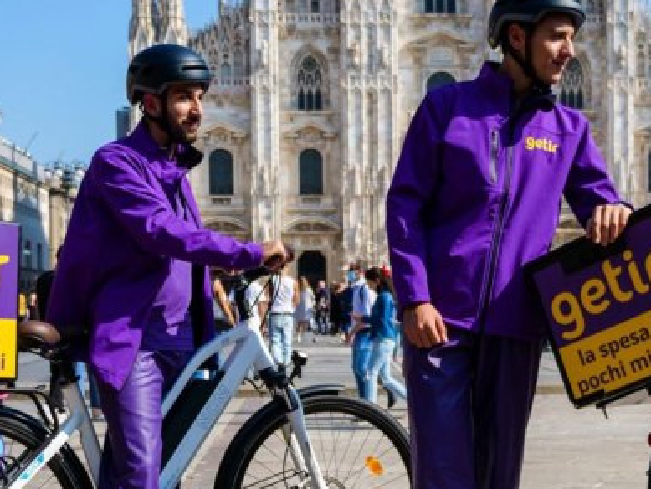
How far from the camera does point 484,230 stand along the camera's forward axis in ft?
10.4

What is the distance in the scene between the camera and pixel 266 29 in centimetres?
4557

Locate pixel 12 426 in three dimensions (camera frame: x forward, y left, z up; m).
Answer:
(3.66, 0.85, -0.49)

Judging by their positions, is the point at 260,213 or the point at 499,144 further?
the point at 260,213

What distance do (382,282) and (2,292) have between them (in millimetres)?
7222

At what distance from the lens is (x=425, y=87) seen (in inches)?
1829

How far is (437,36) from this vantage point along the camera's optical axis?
1810 inches

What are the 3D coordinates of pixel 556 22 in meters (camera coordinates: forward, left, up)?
(3.23, -0.57, 0.55)

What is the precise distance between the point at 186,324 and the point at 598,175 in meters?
1.20

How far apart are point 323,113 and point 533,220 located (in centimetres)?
4302

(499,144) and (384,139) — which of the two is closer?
(499,144)

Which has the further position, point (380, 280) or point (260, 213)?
point (260, 213)

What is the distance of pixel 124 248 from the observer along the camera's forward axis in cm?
361

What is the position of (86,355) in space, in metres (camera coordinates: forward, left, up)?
(3.60, 0.64, -0.30)

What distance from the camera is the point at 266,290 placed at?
4066mm

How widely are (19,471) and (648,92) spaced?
145 feet

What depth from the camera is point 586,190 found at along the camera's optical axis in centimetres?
337

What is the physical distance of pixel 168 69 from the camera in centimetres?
366

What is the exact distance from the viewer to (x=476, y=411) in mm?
3226

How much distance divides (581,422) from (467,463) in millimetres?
5938

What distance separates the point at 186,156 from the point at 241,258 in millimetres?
405

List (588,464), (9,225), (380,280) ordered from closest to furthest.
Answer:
1. (9,225)
2. (588,464)
3. (380,280)

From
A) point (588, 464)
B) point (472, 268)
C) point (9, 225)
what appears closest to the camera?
point (472, 268)
